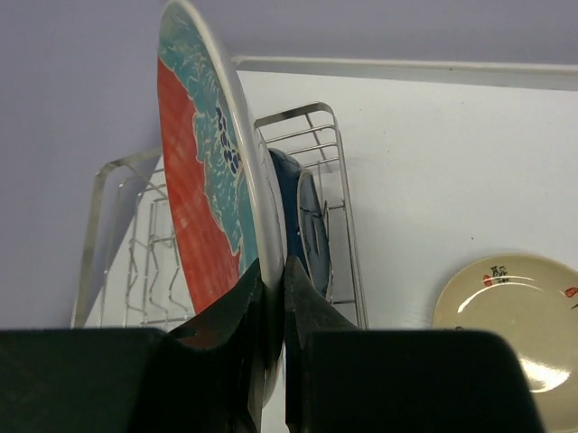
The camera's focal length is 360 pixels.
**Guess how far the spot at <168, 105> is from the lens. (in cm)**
about 23.2 cm

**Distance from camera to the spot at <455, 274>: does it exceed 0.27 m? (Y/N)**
Y

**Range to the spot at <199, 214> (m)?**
about 0.239 m

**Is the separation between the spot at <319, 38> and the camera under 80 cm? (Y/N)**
Y

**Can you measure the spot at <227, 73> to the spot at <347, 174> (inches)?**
about 13.1 in

